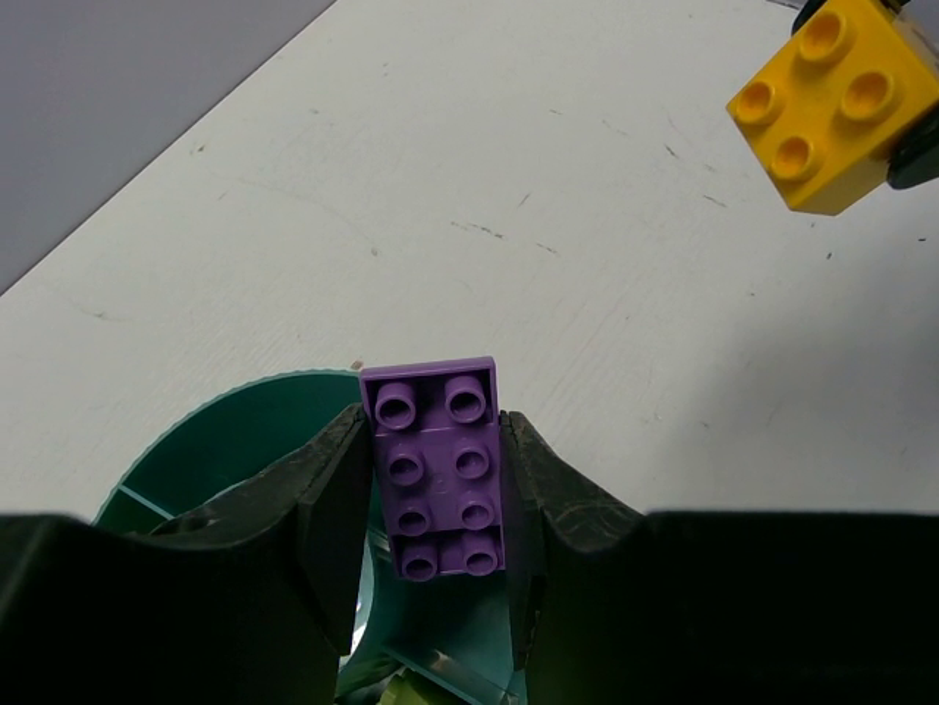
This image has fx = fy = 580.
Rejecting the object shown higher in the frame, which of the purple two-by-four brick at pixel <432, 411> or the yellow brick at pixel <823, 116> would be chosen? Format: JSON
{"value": "the purple two-by-four brick"}
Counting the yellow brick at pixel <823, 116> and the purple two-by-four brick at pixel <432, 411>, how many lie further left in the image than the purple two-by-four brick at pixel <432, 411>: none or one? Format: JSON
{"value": "none"}
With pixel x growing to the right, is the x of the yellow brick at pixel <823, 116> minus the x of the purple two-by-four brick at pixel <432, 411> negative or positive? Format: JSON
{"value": "positive"}
